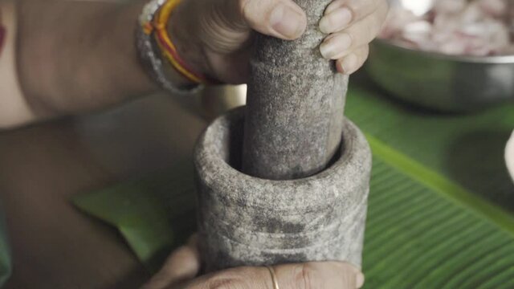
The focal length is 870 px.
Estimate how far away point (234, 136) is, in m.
0.53
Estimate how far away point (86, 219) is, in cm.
60.7
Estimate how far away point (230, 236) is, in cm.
48.2
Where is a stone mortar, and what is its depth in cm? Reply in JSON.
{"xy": [278, 204], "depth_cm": 46.0}
